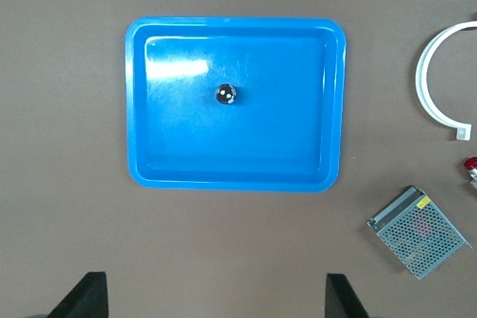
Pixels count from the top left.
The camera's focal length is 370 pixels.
The width across the blue tray works out to 0.332 m.
The blue tray is at a depth of 0.587 m.
